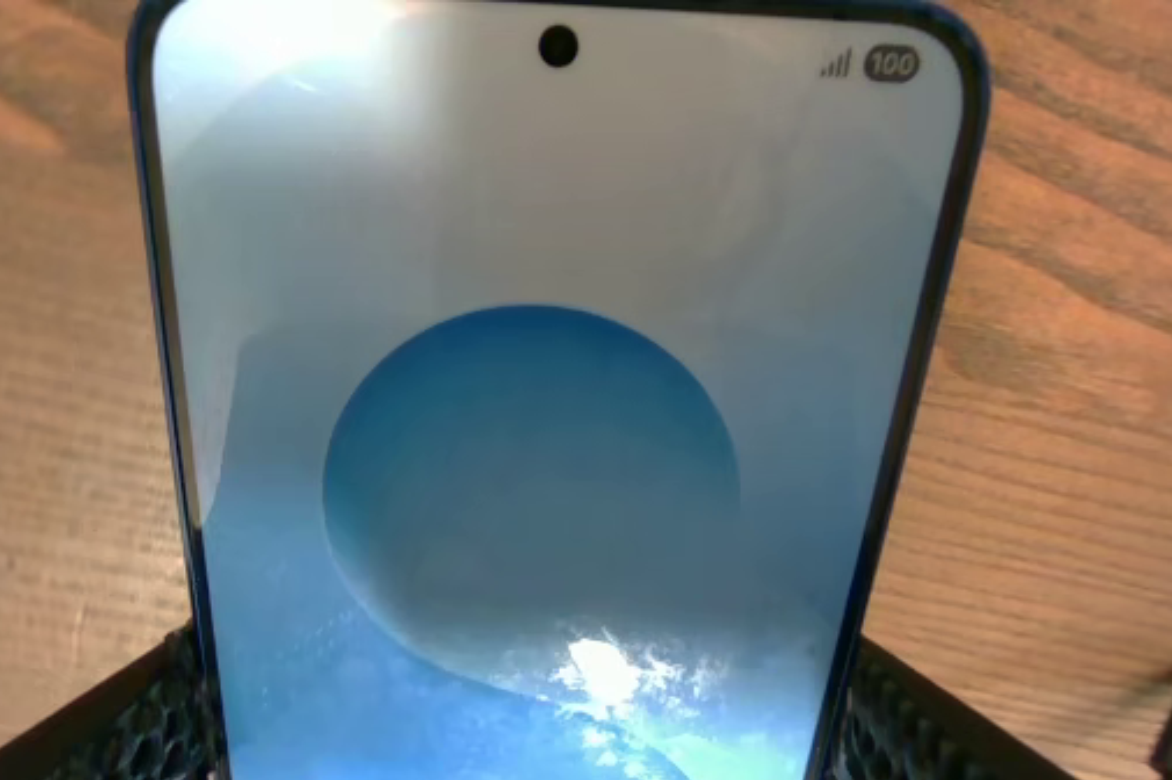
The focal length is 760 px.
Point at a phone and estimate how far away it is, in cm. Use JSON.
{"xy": [551, 230], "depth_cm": 6.8}
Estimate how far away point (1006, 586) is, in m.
0.16
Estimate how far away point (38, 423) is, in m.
0.13
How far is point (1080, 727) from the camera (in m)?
0.17
